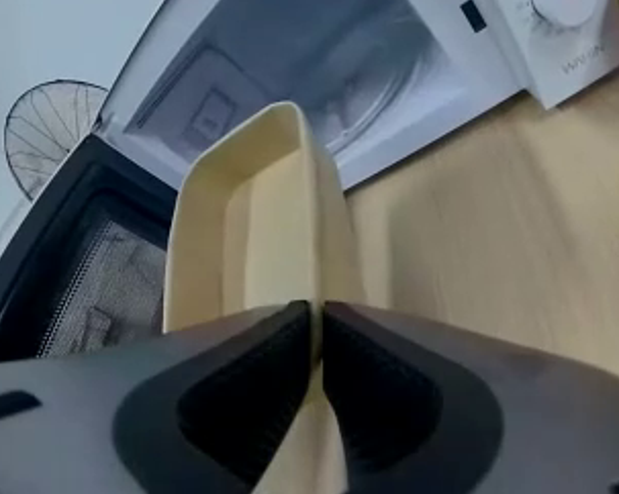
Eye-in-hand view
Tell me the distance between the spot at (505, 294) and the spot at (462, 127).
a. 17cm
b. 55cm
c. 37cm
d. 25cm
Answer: a
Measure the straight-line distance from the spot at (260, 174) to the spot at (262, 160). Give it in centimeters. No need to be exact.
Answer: 1cm
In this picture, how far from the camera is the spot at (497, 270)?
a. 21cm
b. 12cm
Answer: a
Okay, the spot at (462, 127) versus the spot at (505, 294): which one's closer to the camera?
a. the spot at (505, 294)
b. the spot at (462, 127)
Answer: a
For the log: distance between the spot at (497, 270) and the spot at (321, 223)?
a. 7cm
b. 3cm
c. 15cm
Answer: c
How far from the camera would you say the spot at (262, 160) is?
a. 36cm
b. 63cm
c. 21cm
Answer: c
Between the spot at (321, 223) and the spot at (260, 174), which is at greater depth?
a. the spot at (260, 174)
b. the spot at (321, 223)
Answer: a
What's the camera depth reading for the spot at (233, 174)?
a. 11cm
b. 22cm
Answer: b
